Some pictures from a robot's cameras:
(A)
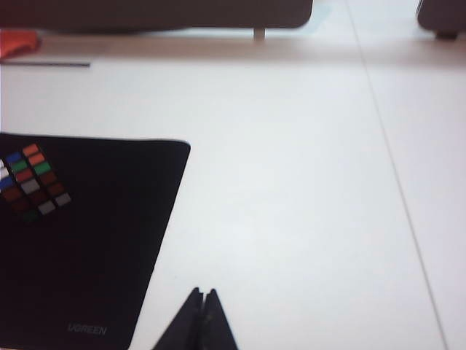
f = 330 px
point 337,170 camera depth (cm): 43
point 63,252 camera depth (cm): 36
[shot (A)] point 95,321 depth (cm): 30
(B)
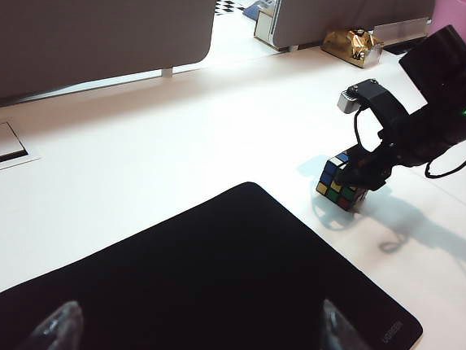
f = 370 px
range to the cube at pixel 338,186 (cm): 54
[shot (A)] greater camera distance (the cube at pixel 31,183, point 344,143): point 344,143
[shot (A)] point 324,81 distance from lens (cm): 58
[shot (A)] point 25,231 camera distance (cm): 38
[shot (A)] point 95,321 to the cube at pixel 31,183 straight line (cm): 17
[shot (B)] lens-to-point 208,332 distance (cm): 37
